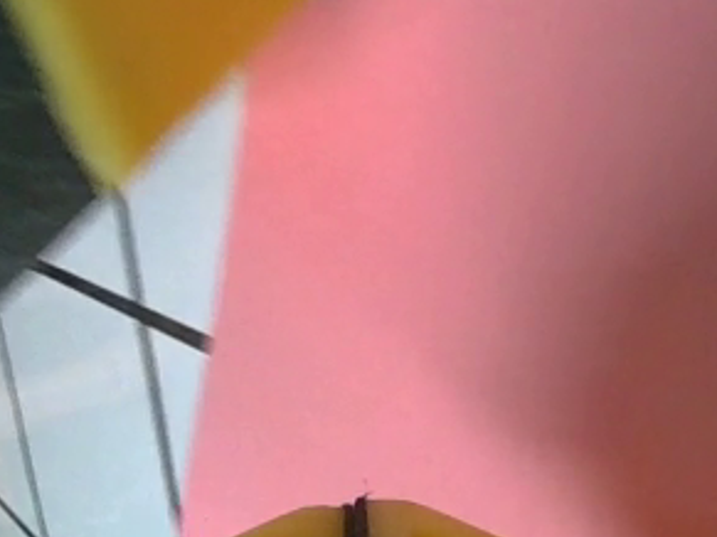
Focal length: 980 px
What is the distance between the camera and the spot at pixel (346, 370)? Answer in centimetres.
13.8 centimetres.
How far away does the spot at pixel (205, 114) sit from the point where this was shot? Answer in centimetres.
14.9 centimetres.
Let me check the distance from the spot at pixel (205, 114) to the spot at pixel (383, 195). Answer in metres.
0.042 metres.
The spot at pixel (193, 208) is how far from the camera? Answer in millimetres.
162 millimetres.
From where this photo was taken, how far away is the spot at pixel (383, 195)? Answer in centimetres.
12.0 centimetres.
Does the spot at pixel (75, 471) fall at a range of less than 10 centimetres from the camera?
No.
